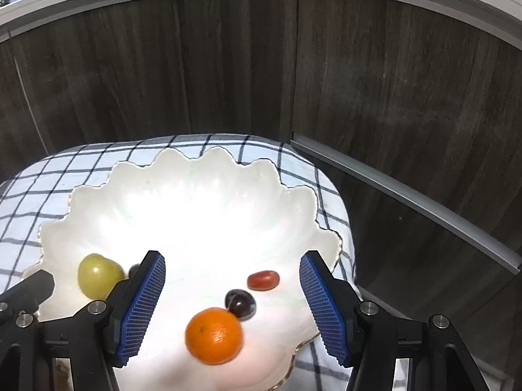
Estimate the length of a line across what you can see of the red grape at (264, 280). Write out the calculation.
Physical span ~ 3.0 cm
Edges: (246, 280), (279, 280)
Apparent span = 279 - 246 = 33 px
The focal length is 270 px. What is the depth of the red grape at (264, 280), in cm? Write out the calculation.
Distance = focal length * physical span / apparent span = 270 * 3.0 / 33 = 24.5 cm
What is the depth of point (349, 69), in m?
0.390
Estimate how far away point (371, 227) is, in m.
0.508
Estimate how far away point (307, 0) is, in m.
0.370
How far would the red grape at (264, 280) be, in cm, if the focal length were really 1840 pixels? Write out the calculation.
Distance = focal length * physical span / apparent span = 1840 * 3.0 / 33 = 167.3 cm
